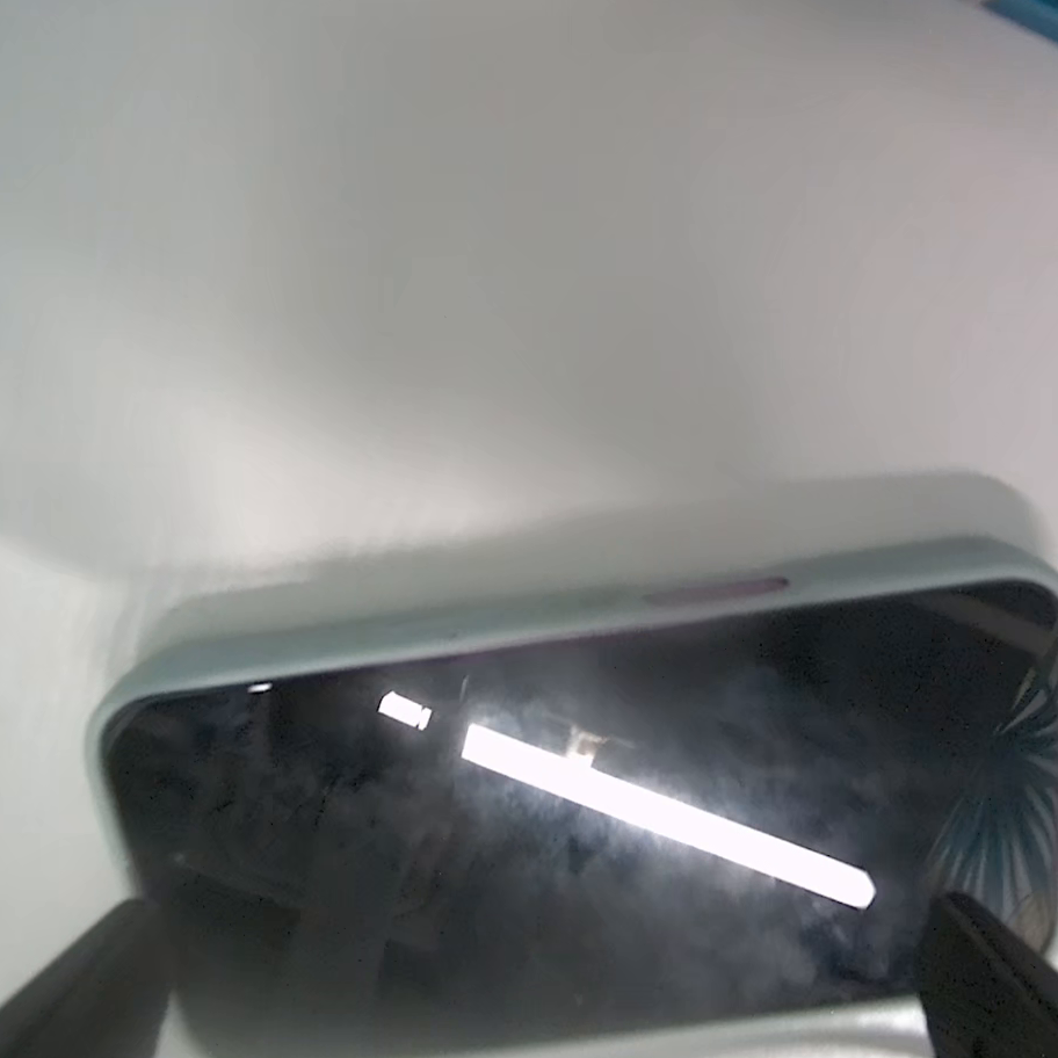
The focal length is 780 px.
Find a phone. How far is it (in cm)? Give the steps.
Location: (615, 811)
Edge pixels: (577, 596), (636, 1030)
Apparent span = √((636 − 577)² + (1030 − 596)²) = 438 px
True span ≈ 7.2 cm
Depth = focal length × true span / apparent span = 780 × 7.2 / 438 = 12.8 cm
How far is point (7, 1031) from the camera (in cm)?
7.1
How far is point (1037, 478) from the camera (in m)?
0.118
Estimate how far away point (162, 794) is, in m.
0.121
